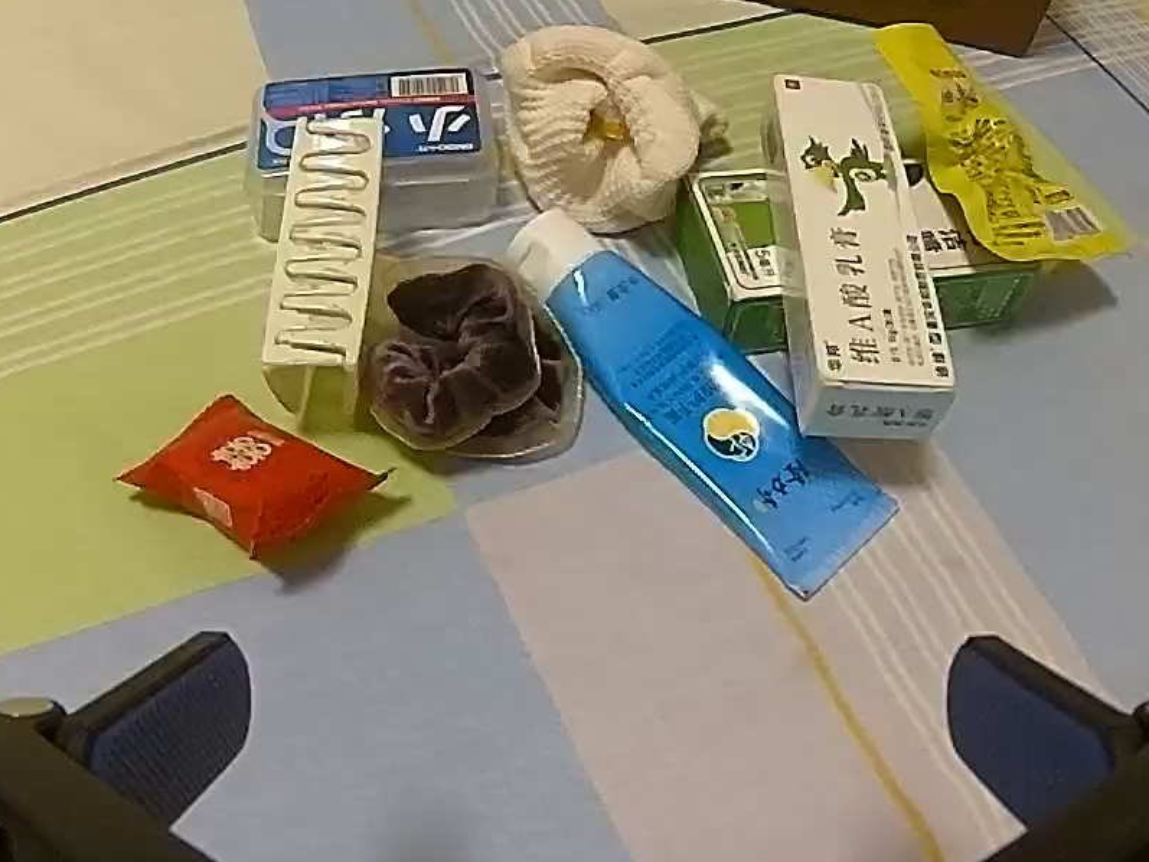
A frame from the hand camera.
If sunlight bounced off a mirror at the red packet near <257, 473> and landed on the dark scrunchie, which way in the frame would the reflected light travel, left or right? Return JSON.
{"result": "right"}
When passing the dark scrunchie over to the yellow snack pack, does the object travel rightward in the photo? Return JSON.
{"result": "yes"}
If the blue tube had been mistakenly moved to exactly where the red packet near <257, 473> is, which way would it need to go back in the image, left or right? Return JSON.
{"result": "right"}
